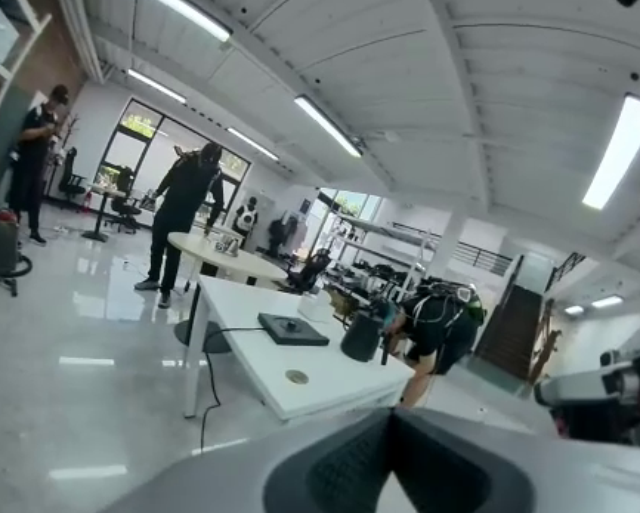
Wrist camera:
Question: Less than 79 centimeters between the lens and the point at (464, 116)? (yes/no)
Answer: no

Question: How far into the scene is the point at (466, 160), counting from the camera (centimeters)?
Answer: around 240.7 centimeters

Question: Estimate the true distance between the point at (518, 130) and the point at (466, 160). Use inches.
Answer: around 36.2 inches

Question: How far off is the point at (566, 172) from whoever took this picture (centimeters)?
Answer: around 140.5 centimeters

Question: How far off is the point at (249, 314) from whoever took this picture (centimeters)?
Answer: around 76.6 centimeters

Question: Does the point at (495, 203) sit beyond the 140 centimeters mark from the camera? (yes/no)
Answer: yes

